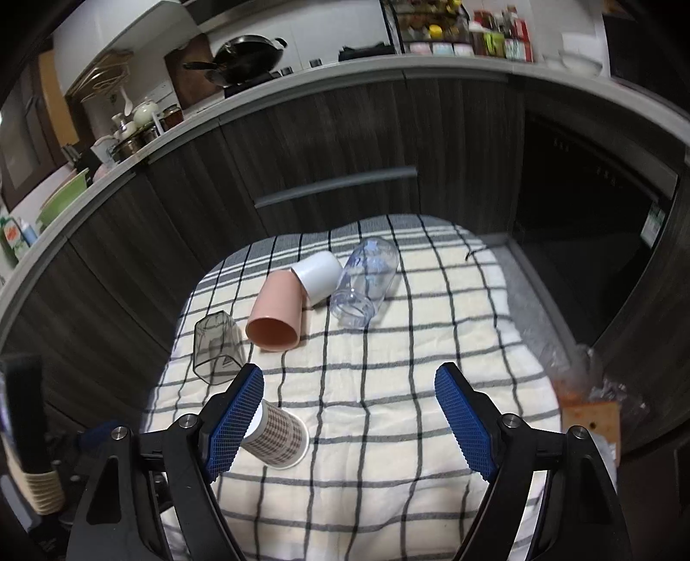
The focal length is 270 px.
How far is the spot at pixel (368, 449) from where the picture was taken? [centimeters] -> 25.3 centimeters
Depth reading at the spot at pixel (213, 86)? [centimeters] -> 90.8 centimeters
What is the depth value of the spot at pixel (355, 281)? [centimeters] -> 34.2 centimeters
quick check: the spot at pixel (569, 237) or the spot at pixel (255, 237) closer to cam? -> The spot at pixel (569, 237)
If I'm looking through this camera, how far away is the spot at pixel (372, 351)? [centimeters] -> 33.9 centimeters
